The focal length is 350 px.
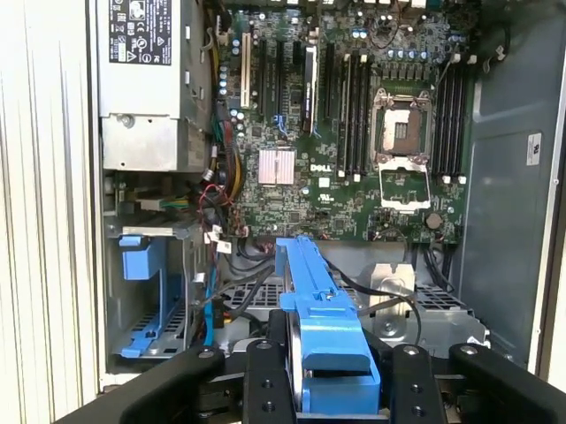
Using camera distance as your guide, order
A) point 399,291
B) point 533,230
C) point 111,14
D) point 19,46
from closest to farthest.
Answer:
point 111,14
point 533,230
point 399,291
point 19,46

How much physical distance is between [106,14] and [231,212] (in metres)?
0.249

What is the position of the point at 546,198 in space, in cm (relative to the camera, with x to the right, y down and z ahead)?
(24.6, -1.7, 32.2)

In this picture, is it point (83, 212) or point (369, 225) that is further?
point (369, 225)

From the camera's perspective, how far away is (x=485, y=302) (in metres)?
0.412

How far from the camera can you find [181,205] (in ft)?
1.291

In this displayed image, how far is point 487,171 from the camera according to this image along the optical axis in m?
0.420

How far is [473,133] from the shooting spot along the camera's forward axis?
0.451 metres

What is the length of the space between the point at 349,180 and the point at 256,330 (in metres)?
0.221

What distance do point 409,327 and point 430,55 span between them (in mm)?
339

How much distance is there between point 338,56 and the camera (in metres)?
0.440

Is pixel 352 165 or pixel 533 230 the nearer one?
pixel 533 230

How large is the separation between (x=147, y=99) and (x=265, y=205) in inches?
8.21

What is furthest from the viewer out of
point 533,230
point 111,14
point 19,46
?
point 19,46

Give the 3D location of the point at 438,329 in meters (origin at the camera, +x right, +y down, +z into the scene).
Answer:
(0.177, 0.129, 0.396)

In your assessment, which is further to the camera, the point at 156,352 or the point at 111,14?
the point at 156,352

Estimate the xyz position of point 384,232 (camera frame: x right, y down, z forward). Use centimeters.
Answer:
(13.1, 2.1, 45.4)

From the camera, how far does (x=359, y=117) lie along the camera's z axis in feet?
1.463

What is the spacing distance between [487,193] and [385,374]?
1.274ft

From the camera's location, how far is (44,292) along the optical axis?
49.1cm

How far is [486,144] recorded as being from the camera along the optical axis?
1.395 ft

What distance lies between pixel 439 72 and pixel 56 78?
0.497m

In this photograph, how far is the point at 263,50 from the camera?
0.430m
